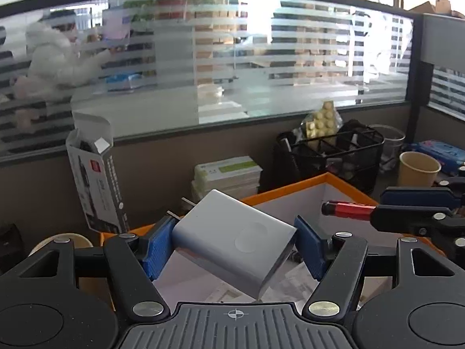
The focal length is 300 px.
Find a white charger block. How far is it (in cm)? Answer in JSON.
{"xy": [239, 243], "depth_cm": 12.4}
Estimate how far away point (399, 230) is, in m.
0.17
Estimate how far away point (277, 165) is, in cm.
48.5
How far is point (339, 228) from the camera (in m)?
0.37
